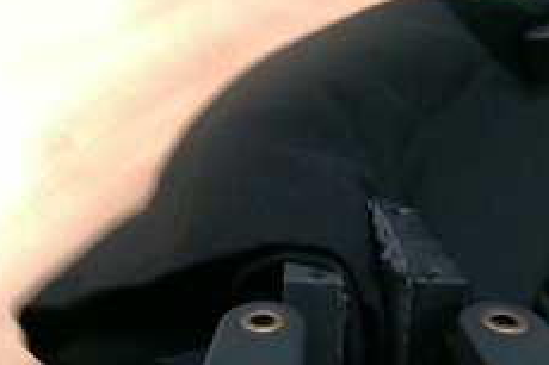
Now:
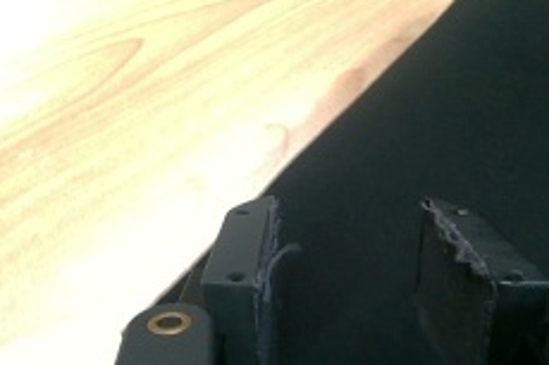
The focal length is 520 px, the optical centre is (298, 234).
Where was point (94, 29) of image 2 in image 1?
[30, 137]
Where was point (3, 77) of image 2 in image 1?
out of view
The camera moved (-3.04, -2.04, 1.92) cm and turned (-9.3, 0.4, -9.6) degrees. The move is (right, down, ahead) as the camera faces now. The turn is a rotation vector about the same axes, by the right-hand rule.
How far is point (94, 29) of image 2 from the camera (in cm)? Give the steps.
Match in image 1: (30, 137)
Lens distortion: small
Without the rotation = (30, 137) rotated by (9.3, -0.4, 9.6) degrees = (40, -1)
Parallax in x = 40 - 94 = -54 px
Pixels from centre = 40 - 298 = -258 px
Depth = (focal length * move right - pixels from centre * move ahead) / parallax = (520 * (-3.04) - (-258) * 1.92) / (-54) = (-1580.8 - (-495.36)) / (-54) = -1085.44 / (-54) = 20.1 cm
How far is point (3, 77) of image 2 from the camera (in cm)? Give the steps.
Match in image 1: out of view, so can't triangulate
Depth by eye ~ 17.9 cm
